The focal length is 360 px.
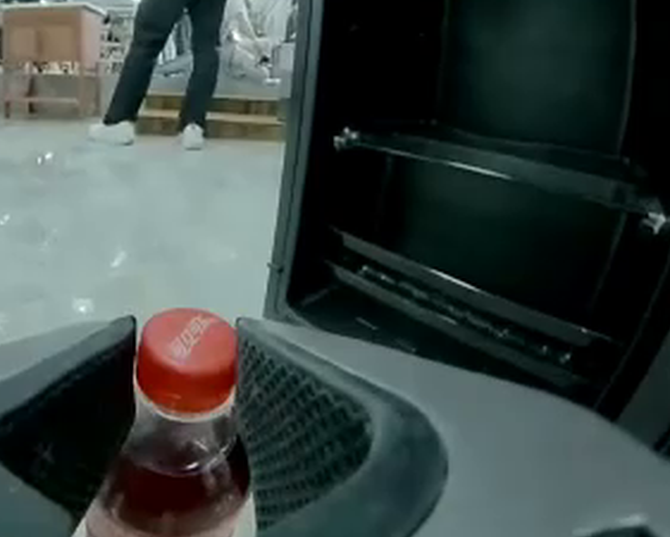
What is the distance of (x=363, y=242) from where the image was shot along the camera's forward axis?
1.338 ft

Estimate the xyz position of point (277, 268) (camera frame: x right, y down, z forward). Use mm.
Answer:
(-65, 1, 429)

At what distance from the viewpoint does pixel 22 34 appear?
1.252 metres

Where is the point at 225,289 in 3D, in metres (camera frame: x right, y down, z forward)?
(-0.164, 0.038, 0.552)

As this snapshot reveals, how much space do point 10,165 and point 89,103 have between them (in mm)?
1348

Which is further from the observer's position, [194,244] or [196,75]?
[196,75]

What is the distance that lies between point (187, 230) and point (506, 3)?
0.697 meters

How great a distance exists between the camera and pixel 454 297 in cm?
37.1

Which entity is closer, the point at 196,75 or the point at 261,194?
the point at 261,194

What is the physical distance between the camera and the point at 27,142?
108.6 cm

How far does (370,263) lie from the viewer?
0.445 meters

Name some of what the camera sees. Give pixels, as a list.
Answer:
- bottle (175, 473)

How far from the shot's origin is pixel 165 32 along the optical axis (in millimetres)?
1122

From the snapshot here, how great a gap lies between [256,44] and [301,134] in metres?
2.860

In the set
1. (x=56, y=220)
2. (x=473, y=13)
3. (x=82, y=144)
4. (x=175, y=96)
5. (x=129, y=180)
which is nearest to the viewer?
(x=473, y=13)

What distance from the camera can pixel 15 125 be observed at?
1.352 metres

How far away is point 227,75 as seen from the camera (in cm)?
246.8

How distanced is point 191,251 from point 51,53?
1.971m
